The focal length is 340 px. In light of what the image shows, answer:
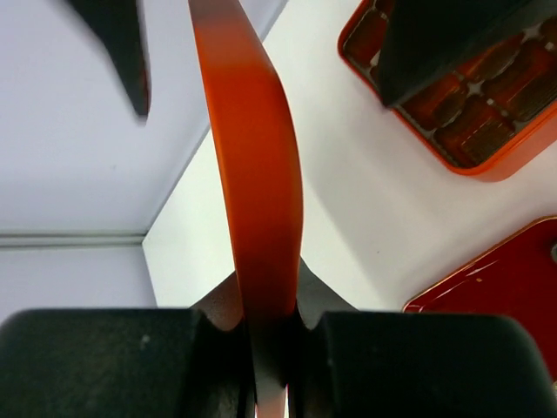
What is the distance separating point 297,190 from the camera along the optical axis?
61 millimetres

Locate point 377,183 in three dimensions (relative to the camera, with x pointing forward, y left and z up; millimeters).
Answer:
(340, -98, 28)

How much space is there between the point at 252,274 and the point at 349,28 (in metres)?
0.32

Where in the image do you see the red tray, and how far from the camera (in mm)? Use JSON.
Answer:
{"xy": [500, 279], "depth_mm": 256}

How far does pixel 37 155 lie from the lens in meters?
0.53

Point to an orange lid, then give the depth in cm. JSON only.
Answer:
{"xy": [252, 174], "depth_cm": 5.6}

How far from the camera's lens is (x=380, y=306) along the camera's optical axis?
334 millimetres

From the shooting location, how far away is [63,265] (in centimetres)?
68.2

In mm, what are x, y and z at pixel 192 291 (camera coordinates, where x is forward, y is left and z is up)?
(608, 154, -143)

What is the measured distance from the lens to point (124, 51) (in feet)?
0.23

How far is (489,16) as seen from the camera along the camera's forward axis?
7.8 centimetres

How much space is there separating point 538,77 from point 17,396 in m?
0.29

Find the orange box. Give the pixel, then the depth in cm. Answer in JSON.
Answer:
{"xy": [487, 161], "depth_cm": 21.1}

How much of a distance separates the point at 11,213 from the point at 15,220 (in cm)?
2.2

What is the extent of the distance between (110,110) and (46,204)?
24.1 cm

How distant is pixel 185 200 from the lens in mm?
639

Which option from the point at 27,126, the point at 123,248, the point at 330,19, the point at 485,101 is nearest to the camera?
the point at 485,101

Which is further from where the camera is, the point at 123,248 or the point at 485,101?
the point at 123,248

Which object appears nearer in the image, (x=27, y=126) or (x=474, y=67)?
(x=474, y=67)

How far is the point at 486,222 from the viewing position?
0.27 metres
